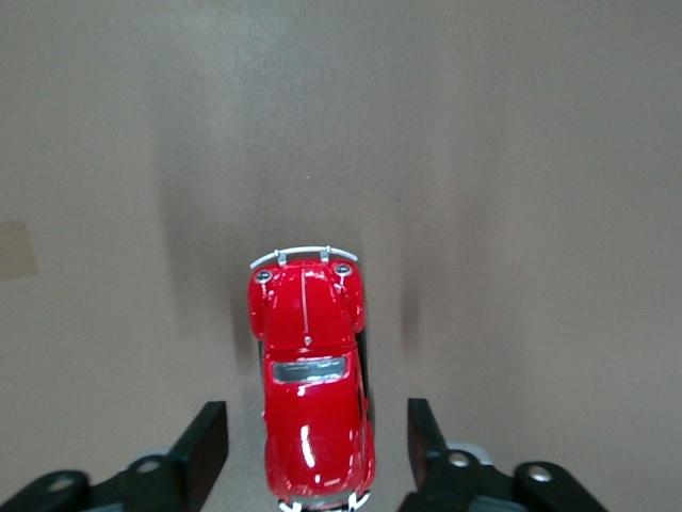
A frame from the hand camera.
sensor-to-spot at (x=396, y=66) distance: 0.168 metres
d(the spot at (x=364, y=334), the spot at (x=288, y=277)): 0.048 metres
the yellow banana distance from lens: Not in this picture
